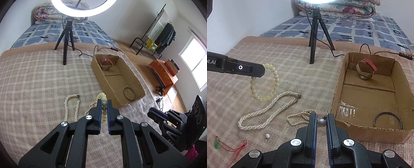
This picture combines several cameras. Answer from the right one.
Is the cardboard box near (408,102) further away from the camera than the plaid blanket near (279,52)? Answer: no
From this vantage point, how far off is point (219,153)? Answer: around 224 millimeters
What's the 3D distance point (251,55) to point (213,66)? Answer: around 495 millimeters
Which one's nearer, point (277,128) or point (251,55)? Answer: point (277,128)
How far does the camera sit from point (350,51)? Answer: around 524 millimeters
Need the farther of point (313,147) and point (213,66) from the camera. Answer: point (213,66)
